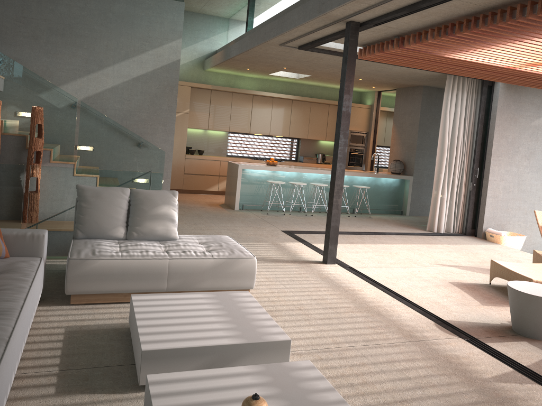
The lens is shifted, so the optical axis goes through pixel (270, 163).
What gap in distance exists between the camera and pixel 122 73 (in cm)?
824

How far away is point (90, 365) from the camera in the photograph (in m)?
2.85

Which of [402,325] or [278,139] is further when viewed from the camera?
[278,139]

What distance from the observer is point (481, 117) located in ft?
28.3

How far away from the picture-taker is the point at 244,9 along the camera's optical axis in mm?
10298

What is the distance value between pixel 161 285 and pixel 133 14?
5.83m

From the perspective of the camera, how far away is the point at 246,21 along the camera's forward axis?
31.5ft

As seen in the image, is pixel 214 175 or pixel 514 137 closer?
pixel 514 137

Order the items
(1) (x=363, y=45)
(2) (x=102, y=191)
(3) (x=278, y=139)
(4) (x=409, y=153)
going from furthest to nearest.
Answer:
(3) (x=278, y=139) > (4) (x=409, y=153) > (1) (x=363, y=45) > (2) (x=102, y=191)

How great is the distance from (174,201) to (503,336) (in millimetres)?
3193

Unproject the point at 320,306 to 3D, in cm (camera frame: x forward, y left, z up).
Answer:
(424, -45, -129)

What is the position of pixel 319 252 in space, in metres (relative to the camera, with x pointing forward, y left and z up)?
(6.29, -0.66, -1.19)

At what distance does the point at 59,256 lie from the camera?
4925mm

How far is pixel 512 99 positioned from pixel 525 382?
261 inches

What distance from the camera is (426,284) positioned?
5.33 meters

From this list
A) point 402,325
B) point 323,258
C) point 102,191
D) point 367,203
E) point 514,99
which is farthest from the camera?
point 367,203

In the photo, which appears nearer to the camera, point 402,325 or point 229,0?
point 402,325

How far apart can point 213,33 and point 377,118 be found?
4.73m

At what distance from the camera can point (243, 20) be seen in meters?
10.3

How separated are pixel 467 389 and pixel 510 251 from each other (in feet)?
17.6

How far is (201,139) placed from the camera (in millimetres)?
11516

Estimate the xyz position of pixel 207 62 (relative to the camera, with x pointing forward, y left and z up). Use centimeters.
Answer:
(1103, 149, 239)

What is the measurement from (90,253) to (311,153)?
9178 millimetres
